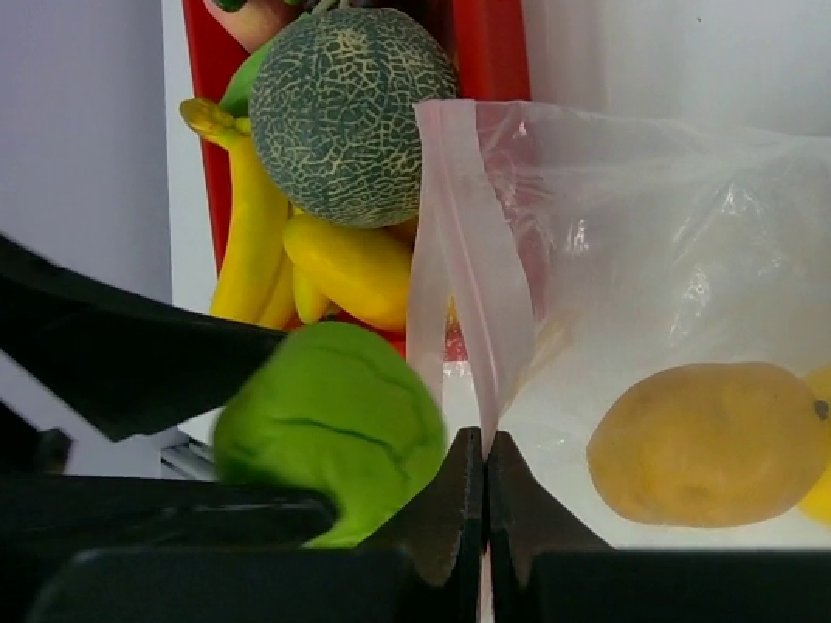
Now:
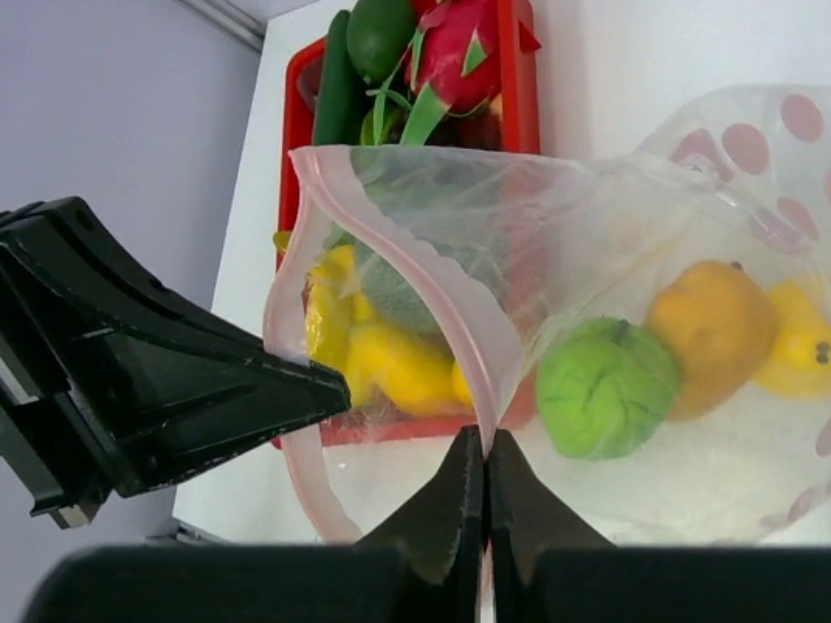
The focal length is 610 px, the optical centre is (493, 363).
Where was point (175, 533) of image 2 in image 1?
[188, 443]
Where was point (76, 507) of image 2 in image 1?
moved
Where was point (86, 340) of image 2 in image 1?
moved
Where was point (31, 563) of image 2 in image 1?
hidden
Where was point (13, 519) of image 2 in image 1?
hidden
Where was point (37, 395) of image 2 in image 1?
moved
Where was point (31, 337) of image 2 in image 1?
moved
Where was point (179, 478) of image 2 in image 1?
moved
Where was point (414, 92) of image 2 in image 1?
out of view
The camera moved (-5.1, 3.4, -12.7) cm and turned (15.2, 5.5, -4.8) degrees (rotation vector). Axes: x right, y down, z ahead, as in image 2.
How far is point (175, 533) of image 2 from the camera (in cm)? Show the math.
Same point in image 1: (188, 443)
Lens distortion: small
Without the rotation = (188, 443) rotated by (-15.2, -5.5, 4.8) degrees = (71, 595)
Parallax in x = 71 - 175 = -104 px
Pixels from centre = 71 - 493 = -422 px
Depth = (focal length · move right - pixels from centre · move ahead) / parallax = (610 · (-5.1) - (-422) · (-12.7)) / (-104) = (-3111 - 5359.4) / (-104) = -8470.4 / (-104) = 81.4 cm
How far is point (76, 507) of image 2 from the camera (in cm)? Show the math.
Same point in image 1: it moved, so can't triangulate
Estimated depth ≈ 19.8 cm
